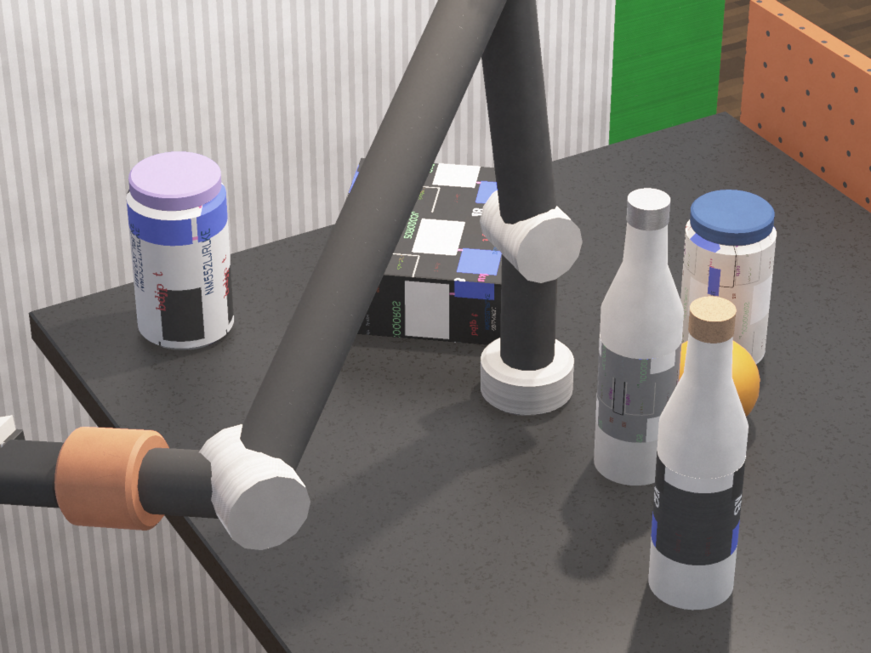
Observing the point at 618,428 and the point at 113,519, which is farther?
the point at 618,428

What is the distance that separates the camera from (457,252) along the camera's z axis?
1.827 metres

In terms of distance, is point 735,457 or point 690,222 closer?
point 735,457

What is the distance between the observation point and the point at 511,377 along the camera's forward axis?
67.87 inches

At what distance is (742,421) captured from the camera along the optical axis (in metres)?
1.484

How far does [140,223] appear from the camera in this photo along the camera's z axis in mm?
1755

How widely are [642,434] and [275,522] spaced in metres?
0.353

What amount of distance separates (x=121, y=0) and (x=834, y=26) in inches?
97.39

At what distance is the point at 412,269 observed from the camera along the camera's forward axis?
5.921 ft

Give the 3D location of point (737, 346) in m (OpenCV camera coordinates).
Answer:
(0.232, 0.015, 1.706)

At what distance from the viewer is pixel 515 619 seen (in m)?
1.541

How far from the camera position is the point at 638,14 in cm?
319.1

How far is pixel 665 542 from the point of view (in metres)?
1.529

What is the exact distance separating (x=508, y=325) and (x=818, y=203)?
0.430 meters

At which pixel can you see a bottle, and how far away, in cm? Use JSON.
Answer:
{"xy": [700, 468], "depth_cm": 148.1}

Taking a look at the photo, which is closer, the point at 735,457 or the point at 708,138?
the point at 735,457

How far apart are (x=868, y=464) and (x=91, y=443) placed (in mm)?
608

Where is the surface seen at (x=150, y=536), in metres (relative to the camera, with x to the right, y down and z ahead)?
(-0.300, 0.221, 2.343)
